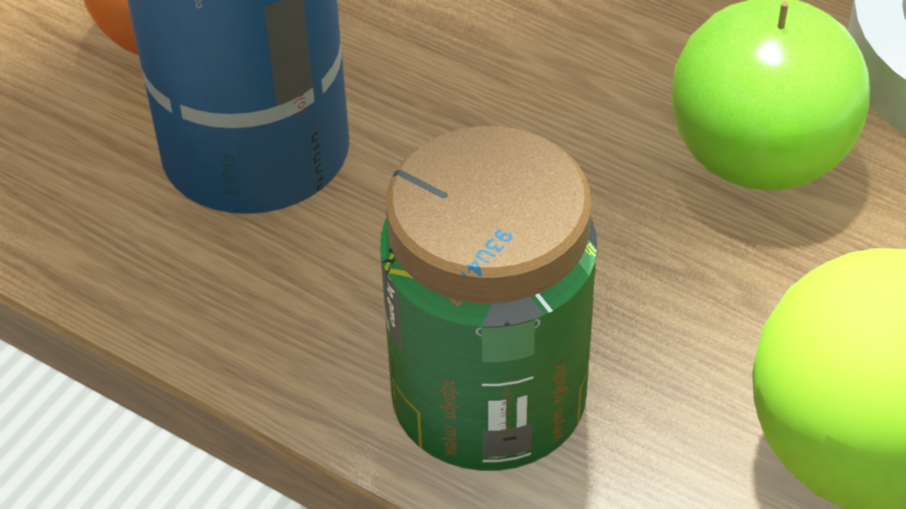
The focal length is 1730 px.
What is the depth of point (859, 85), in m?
0.579
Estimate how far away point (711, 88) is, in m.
0.576
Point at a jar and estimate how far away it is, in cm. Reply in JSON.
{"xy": [488, 296], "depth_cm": 47.0}
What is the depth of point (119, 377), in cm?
57.5
